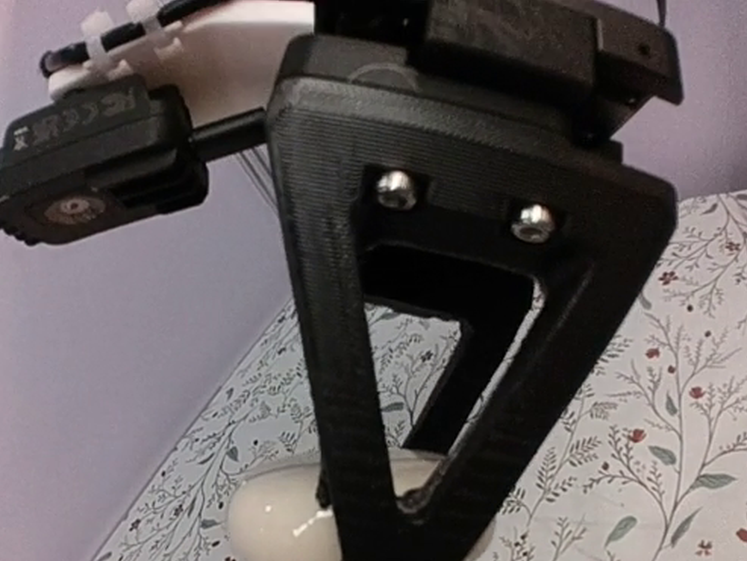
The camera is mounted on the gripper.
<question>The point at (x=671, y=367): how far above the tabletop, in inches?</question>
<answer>It's 0.0 inches up.</answer>
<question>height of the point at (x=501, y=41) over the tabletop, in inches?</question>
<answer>Its height is 11.2 inches.</answer>
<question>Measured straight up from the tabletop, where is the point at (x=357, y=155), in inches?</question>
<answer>It's 11.1 inches up.</answer>
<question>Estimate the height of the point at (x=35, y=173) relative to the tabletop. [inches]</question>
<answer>It's 12.2 inches up.</answer>
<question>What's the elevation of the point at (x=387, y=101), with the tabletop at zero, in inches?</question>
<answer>It's 11.2 inches up.</answer>
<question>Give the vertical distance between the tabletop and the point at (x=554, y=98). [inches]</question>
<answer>It's 10.8 inches up.</answer>
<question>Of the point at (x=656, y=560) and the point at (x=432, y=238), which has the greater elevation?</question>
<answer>The point at (x=432, y=238) is higher.</answer>
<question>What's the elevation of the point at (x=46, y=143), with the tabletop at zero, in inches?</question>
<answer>It's 12.4 inches up.</answer>
